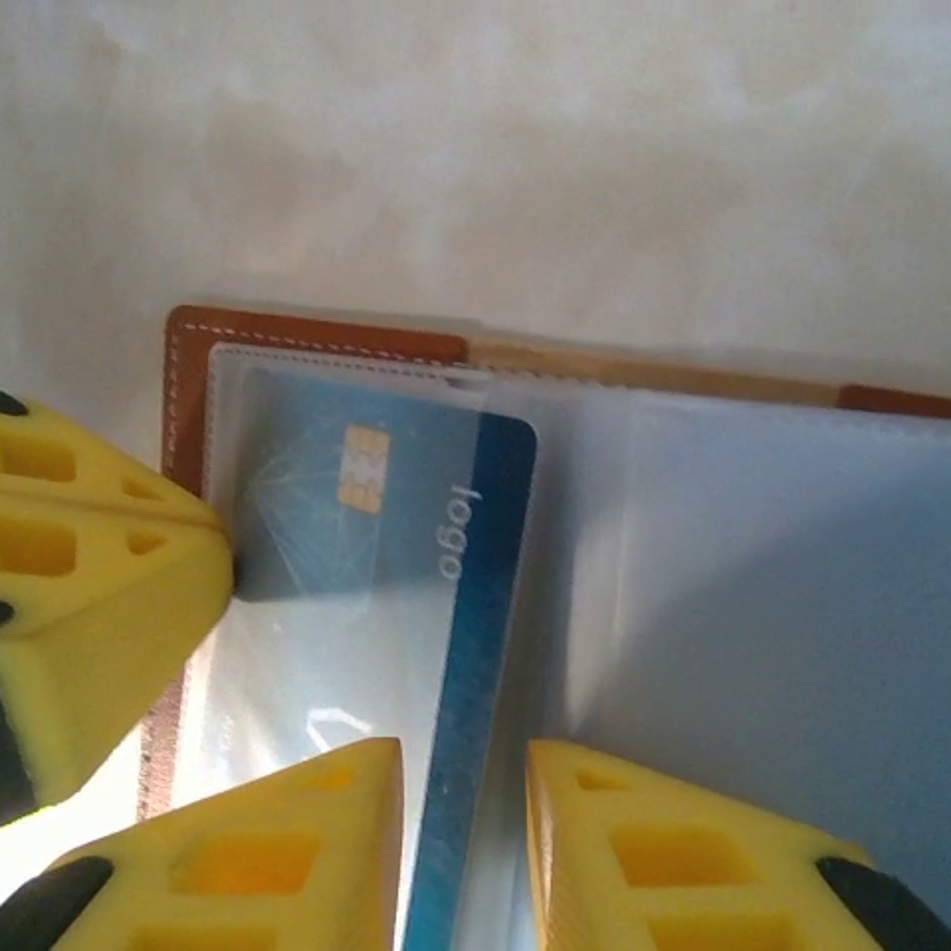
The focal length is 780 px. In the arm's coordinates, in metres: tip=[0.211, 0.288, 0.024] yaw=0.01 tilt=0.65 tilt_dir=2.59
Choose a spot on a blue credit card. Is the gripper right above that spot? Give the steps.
Blue credit card: pixel (375, 504)
Spot straight below the gripper: (502, 750)
Error right in the image ≈ -0.022 m
Error up in the image ≈ 0.030 m
Image right, in the arm's axes = (cos(yaw), sin(yaw)) = (cos(0.01), sin(0.01)) = (1.000, 0.010)
Image up, in the arm's axes = (-sin(yaw), cos(yaw)) = (-0.010, 1.000)
Move = error right * image right + error up * image up = -0.022 * (1.000, 0.010) + 0.030 * (-0.010, 1.000) = (-0.022, 0.030) m
Target = tip + move = (0.211, 0.288) + (-0.022, 0.030) = (0.189, 0.318) m
Distance to move = sqrt((-0.022)^2 + 0.030^2) = 0.037 m
Lined up (within 0.02 m)? 0.037 >= 0.02, so no
